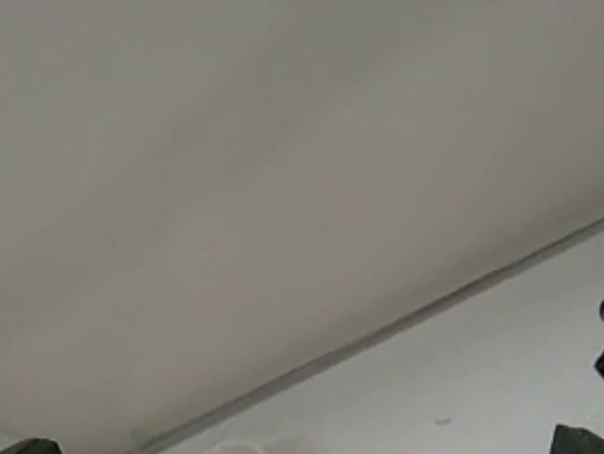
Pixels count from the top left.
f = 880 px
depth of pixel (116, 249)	83.6 cm
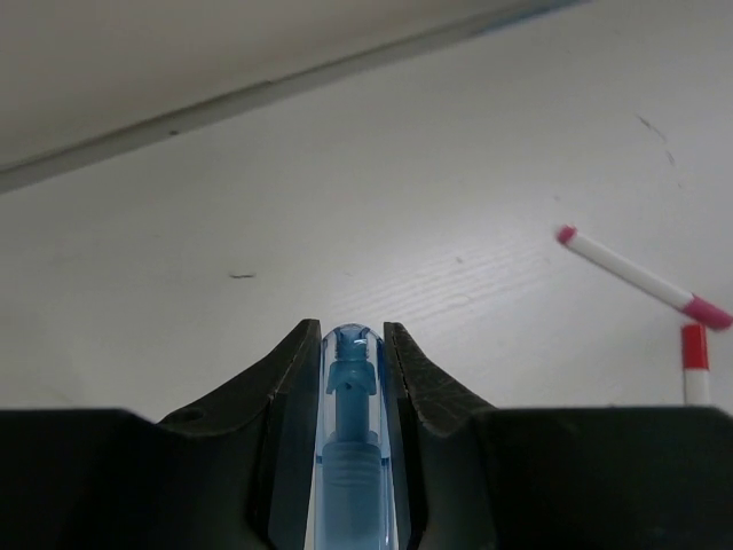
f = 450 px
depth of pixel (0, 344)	28.6 cm
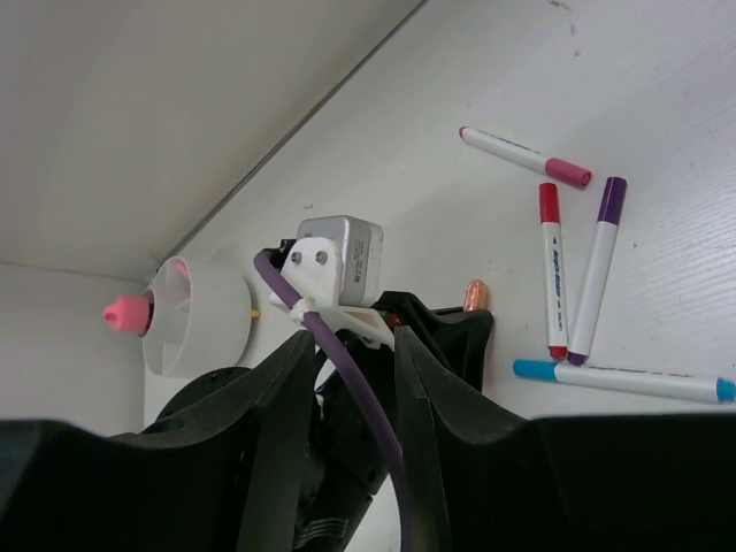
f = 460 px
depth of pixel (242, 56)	52.1 cm
